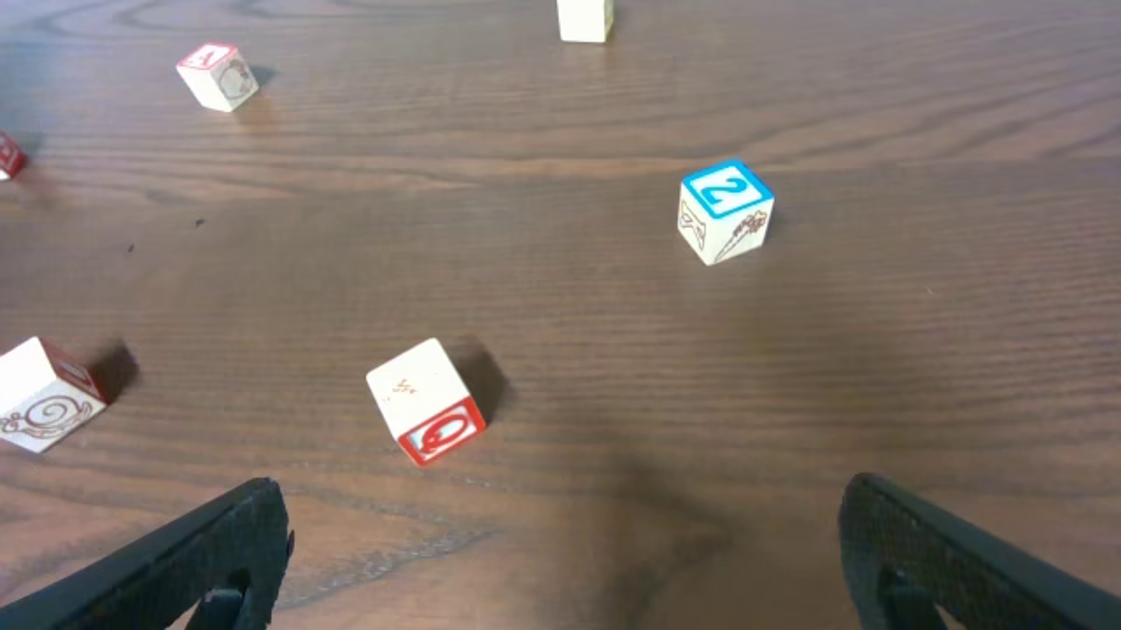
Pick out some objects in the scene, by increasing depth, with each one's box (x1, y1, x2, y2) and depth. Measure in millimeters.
white cube block: [366, 338, 485, 466]; 206 mm
white cube block: [0, 338, 105, 453]; 225 mm
white cube block: [678, 159, 774, 266]; 236 mm
white cube block: [177, 42, 259, 112]; 366 mm

